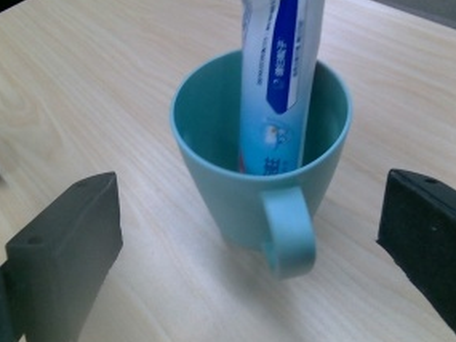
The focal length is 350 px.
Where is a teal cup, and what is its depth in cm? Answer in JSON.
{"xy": [256, 214], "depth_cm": 17.3}
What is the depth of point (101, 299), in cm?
22.2
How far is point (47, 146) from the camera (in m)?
0.309
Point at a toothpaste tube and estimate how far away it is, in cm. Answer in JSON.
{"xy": [284, 0], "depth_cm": 14.2}
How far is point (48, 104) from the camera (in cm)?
34.2
